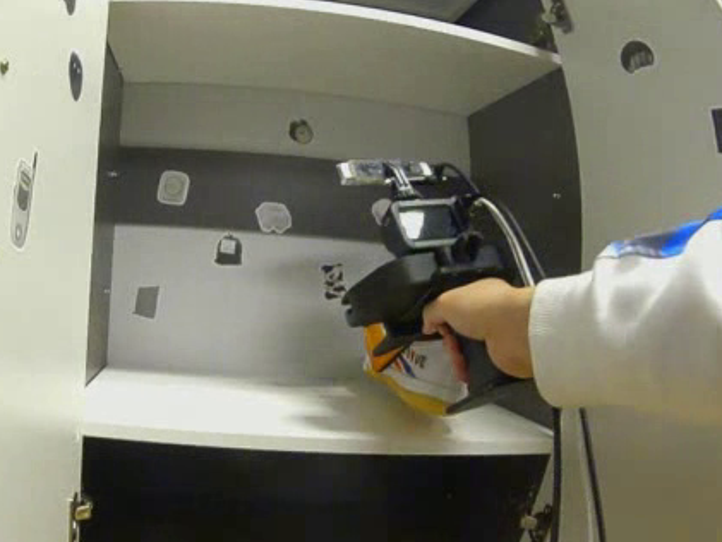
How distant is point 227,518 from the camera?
0.592m

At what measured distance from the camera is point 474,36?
1.802ft

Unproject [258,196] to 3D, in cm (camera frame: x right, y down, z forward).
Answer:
(-13.2, -11.2, 71.8)

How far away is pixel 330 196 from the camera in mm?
749

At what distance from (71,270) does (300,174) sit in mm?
440

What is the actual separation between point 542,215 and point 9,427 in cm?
58.3

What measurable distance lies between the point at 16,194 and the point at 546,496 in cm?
54.2

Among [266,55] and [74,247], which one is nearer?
[74,247]

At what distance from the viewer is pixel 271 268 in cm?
72.1

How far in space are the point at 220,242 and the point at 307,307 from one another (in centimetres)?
15.2

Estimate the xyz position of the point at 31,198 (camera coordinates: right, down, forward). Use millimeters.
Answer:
(-168, -49, 249)

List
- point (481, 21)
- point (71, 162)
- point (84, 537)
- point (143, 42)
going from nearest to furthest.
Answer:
1. point (71, 162)
2. point (84, 537)
3. point (143, 42)
4. point (481, 21)

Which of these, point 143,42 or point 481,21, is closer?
point 143,42

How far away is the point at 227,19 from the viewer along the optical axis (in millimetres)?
512

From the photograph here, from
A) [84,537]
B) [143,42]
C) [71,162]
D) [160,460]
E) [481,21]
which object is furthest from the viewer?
[481,21]

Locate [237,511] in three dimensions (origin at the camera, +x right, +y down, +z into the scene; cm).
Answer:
(-13.5, 34.2, 61.8)

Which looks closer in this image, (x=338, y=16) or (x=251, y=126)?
(x=338, y=16)

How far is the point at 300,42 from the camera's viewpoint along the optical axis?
575 mm

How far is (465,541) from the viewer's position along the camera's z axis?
2.021ft

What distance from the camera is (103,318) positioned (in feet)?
1.910

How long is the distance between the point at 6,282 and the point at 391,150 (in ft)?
2.082

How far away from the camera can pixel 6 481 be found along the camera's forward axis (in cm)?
21.6

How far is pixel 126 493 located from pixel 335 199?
52.4 cm
